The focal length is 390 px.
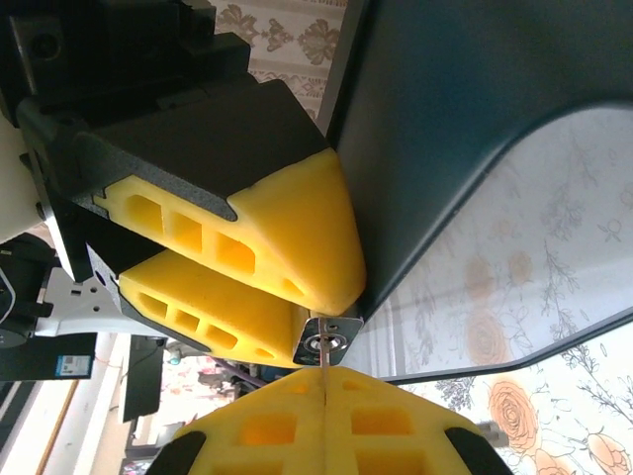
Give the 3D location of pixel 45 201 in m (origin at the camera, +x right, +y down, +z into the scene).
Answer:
(-0.079, -0.010, 0.109)

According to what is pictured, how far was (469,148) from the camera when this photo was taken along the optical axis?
0.064 meters

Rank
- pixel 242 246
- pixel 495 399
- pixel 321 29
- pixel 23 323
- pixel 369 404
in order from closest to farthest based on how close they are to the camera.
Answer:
pixel 369 404 < pixel 242 246 < pixel 495 399 < pixel 23 323 < pixel 321 29

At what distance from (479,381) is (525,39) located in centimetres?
23.8

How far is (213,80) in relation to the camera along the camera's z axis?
11.7cm

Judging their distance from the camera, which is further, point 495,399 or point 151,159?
point 495,399

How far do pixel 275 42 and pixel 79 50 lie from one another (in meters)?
0.583

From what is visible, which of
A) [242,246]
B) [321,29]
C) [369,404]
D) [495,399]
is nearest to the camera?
[369,404]

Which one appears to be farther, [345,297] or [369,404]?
[345,297]

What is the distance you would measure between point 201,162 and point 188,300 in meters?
0.048

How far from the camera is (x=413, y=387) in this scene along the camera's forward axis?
0.330m

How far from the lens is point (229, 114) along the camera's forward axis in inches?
3.84

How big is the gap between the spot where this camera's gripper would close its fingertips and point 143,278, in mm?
62

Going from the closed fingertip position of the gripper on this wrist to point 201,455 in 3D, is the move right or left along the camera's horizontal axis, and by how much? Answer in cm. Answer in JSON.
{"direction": "left", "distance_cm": 1.9}

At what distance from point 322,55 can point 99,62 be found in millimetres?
599

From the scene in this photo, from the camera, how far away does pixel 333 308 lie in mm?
93

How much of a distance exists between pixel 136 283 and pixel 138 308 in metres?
0.014

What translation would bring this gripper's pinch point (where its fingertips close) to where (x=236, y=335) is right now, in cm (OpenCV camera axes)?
(-2.6, -0.6, 2.2)

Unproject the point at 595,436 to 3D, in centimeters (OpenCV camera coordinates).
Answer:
(12.2, 8.8, 16.9)

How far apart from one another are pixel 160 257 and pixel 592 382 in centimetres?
18.9

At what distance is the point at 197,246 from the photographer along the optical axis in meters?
0.095

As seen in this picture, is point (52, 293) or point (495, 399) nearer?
point (495, 399)

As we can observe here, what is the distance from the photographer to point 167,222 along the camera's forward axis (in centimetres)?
9.0

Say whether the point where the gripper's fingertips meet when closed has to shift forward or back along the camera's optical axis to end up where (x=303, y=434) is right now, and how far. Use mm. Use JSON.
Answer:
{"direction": "back", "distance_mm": 31}

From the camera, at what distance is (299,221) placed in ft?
0.288

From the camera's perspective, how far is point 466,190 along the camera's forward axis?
6.6cm

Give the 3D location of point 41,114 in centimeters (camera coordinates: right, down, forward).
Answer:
(-6.3, -2.8, 8.7)
